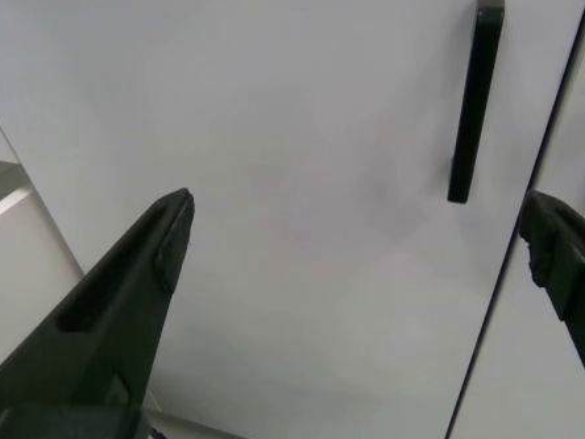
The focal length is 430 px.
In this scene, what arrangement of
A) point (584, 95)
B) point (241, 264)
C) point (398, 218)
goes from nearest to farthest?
point (584, 95) < point (398, 218) < point (241, 264)

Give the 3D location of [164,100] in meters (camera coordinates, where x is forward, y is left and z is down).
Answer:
(0.278, 0.081, -0.075)

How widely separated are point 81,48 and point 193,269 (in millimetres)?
187

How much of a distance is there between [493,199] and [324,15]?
13.1 cm

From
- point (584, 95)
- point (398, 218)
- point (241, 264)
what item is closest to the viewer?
point (584, 95)

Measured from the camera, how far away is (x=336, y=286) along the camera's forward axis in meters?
0.319

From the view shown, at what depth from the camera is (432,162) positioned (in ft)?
0.752

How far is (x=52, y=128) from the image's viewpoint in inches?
13.09

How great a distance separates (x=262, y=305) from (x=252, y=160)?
0.144 meters

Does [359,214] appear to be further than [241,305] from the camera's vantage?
No

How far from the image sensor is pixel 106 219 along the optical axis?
381 millimetres

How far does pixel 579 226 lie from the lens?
0.327 feet

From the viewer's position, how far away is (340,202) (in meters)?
0.270

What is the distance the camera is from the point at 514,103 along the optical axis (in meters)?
0.194

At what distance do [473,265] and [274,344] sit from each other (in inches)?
8.21

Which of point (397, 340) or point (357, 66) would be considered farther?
point (397, 340)

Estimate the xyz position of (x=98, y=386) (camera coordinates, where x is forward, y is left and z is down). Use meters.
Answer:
(0.073, 0.032, 0.027)

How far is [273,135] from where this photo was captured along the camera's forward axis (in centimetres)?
26.0

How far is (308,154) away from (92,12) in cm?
15.0

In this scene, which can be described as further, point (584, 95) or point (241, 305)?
point (241, 305)

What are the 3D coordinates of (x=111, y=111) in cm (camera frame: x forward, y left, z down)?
(30.1, 12.2, -7.3)

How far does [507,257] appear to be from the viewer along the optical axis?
0.815 feet

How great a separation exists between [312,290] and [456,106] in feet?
0.589
